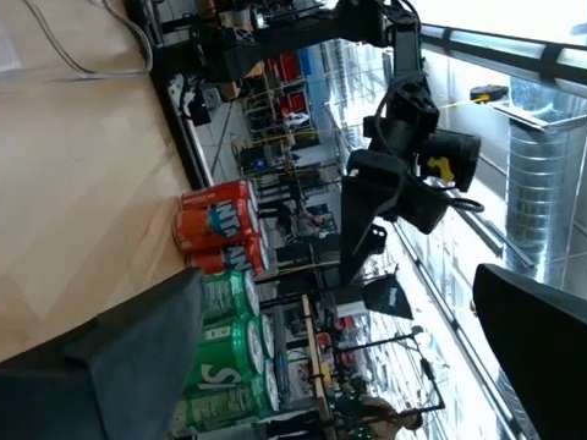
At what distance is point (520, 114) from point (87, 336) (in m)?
3.66

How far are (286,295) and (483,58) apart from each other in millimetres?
2643

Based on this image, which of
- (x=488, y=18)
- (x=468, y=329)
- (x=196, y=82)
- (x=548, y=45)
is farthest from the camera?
(x=468, y=329)

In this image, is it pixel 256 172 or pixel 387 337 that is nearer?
pixel 387 337

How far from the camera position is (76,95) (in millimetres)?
420

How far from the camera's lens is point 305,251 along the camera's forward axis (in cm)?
400.2

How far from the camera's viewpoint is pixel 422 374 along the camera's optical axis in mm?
3943

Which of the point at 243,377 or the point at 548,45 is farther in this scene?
the point at 548,45

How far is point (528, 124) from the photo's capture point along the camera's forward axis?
10.000ft

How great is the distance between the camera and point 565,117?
9.526ft

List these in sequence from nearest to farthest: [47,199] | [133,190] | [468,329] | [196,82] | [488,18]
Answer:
1. [47,199]
2. [133,190]
3. [196,82]
4. [488,18]
5. [468,329]

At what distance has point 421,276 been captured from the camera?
16.368 ft

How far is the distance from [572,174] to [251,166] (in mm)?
3133

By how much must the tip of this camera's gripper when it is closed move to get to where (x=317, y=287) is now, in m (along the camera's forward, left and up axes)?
(3.468, -0.202, -0.591)

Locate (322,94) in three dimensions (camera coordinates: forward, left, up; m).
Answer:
(4.782, -0.343, 1.500)

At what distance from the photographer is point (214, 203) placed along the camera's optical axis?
2.243 feet

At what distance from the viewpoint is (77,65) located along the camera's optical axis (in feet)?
1.44

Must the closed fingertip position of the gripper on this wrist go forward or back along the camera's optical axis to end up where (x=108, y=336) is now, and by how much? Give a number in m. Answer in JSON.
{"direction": "back", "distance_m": 0.041}

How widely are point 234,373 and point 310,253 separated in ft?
11.74

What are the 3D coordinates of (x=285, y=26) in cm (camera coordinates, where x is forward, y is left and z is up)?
(66.9, 1.3, 32.5)

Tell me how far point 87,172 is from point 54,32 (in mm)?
149

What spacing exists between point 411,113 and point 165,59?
438mm

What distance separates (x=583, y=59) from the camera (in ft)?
8.04

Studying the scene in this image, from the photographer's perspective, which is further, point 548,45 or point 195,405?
point 548,45

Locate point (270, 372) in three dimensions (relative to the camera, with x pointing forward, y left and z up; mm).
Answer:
(478, 27, -184)

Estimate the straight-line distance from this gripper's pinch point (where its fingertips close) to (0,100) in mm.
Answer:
325

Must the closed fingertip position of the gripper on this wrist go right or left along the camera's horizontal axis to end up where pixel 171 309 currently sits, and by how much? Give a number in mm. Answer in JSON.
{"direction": "left", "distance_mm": 37}
